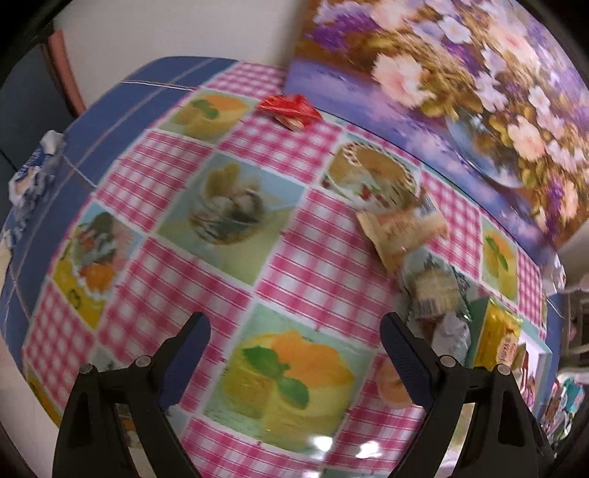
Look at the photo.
### Would you say point (308, 358) is behind point (392, 280), depth-wise, from the camera's view? Return a boolean.
false

### Can you tell how far point (155, 178) is from the camera? Measure in cm.
The camera is separated from point (155, 178) by 21.4 cm.

### Tell me how far it is between point (279, 61) and point (392, 280). Measure in cm.
The actual distance between point (279, 61) and point (392, 280) is close to 43.0 cm.

### Has point (459, 136) got more than 10 cm of space between it and the camera? Return a boolean.
true

### Tell me: point (169, 372) or point (279, 61), which is nearer the camera?
Weighing point (169, 372) against point (279, 61) for camera distance, the nearer is point (169, 372).

### Let me know the depth of point (351, 335). Measure in cm.
Looking through the camera, point (351, 335) is about 18.3 cm away.

